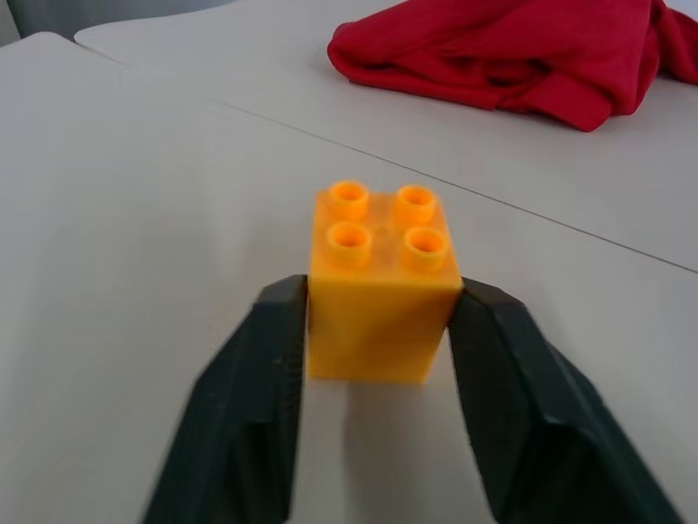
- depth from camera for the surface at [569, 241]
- 16.2 cm from the camera.
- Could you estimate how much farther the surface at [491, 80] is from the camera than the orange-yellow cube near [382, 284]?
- I'd say 15.8 cm.
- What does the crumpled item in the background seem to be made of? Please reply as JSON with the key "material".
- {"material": "fabric"}
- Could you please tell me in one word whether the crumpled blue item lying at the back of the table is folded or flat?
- Red
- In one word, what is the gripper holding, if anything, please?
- Block
